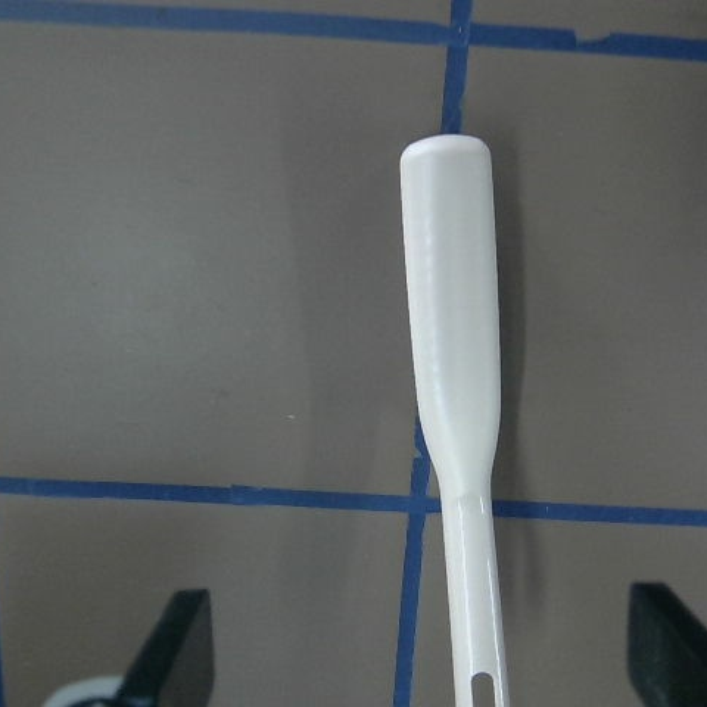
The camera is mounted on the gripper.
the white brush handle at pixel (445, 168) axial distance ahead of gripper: 132 millimeters
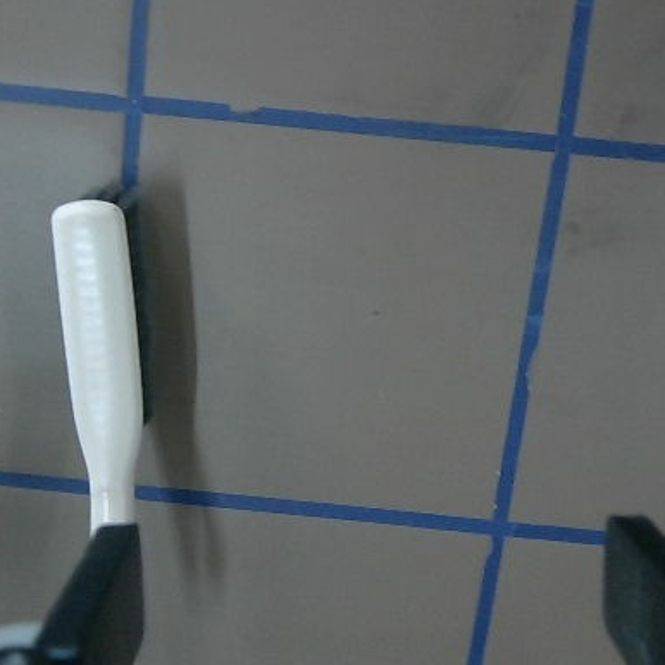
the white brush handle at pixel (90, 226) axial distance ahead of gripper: 255 millimeters
